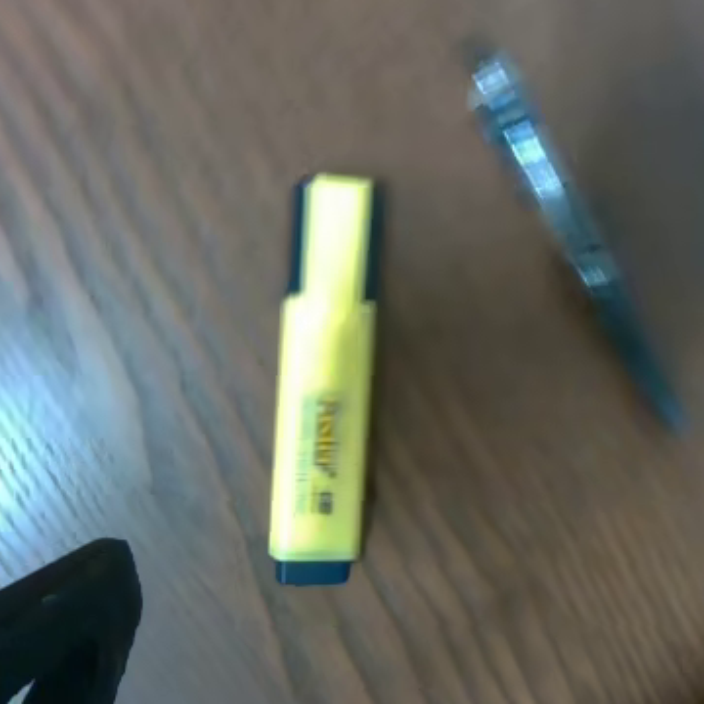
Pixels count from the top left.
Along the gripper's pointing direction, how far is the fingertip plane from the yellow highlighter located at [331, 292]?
Around 9.7 centimeters to go.
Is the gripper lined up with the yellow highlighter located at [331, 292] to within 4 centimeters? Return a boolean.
true
